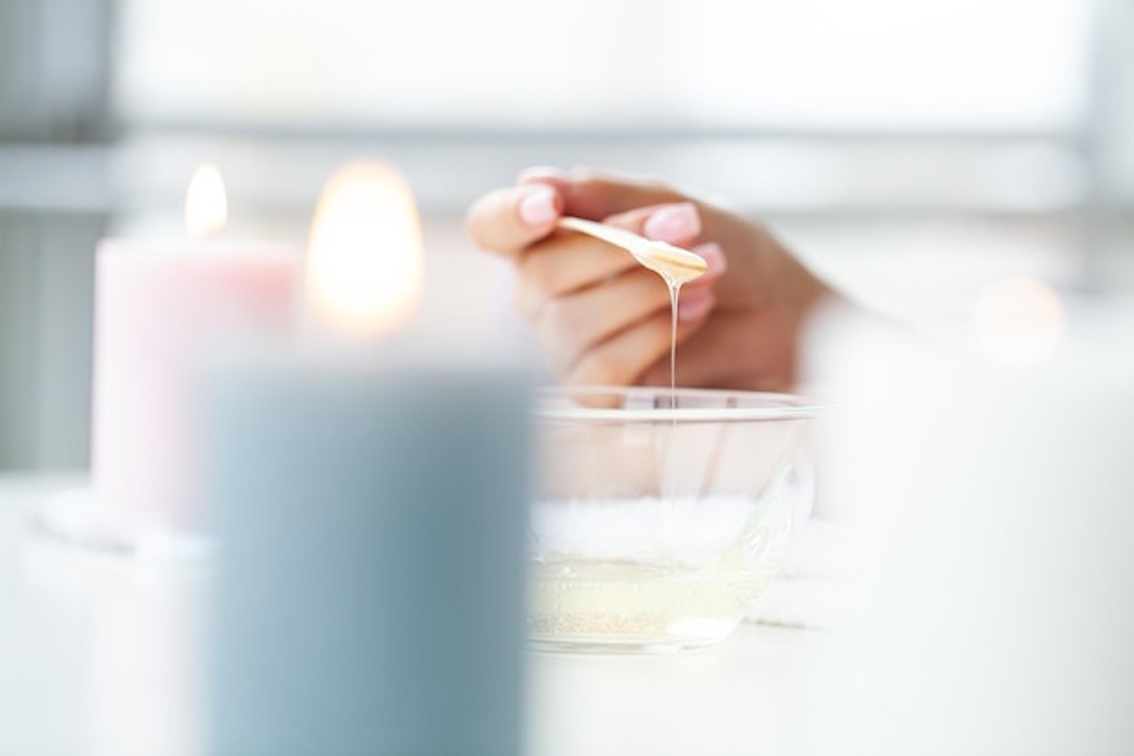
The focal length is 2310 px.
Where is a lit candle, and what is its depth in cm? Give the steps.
Position in the image: (167, 358)
Edge pixels: (109, 542), (218, 173)
Span in the image = sqrt((218 - 109)^2 + (542 - 173)^2) = 385 px
Physical span ≈ 13.0 cm
Depth = focal length * physical span / span in the image = 2310 * 13.0 / 385 = 78.0 cm
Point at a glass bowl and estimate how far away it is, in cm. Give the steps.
Position in the image: (662, 513)
Edge pixels: (528, 615), (810, 405)
Span in the image = sqrt((810 - 528)^2 + (615 - 405)^2) = 352 px
Physical span ≈ 10.0 cm
Depth = focal length * physical span / span in the image = 2310 * 10.0 / 352 = 65.6 cm
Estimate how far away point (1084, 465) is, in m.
0.499
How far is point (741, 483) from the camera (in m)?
0.656
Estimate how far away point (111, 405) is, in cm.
78.6
